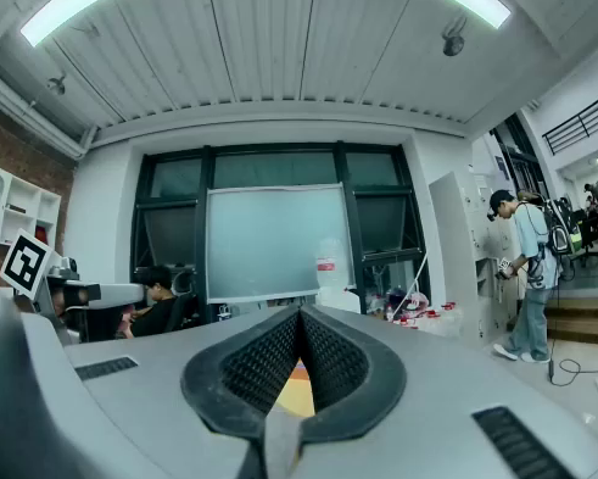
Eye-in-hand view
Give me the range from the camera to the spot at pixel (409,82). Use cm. 133.8 cm
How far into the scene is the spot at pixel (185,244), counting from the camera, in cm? 194.1 cm
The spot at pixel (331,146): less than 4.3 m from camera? yes
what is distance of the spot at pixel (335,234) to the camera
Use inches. 80.0 in
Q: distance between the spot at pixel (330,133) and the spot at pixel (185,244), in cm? 211.2 cm
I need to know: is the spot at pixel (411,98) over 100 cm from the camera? yes
